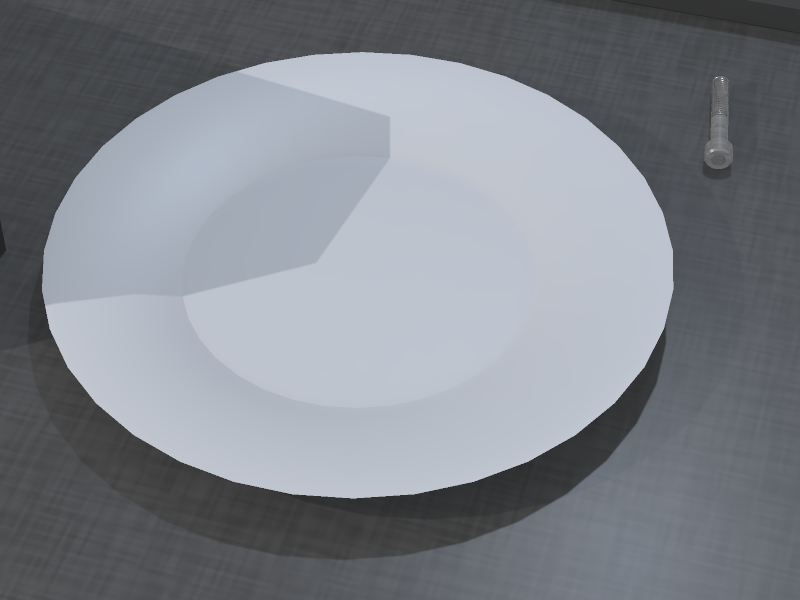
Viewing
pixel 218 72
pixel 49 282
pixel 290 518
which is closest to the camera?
pixel 290 518

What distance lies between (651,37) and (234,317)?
0.655ft

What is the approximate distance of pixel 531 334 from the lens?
0.598 meters

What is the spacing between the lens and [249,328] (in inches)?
23.71

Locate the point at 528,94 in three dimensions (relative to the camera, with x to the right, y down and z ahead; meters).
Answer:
(0.043, -0.069, 0.663)

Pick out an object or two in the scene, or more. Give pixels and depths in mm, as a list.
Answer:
- bolt (719, 127): 662 mm

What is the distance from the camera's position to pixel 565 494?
56.3cm

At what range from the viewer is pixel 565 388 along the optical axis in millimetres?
574

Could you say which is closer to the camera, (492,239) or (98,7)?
(492,239)

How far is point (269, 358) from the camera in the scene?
59.4cm

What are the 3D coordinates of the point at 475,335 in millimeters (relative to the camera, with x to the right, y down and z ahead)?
(23, 11, 600)

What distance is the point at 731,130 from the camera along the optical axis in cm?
67.2

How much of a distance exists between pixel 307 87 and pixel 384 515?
175mm

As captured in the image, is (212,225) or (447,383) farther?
(212,225)

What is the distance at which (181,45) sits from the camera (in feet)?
2.310

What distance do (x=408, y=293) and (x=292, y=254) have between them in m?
0.040

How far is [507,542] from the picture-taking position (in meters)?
0.551

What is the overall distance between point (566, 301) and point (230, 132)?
13.1 cm
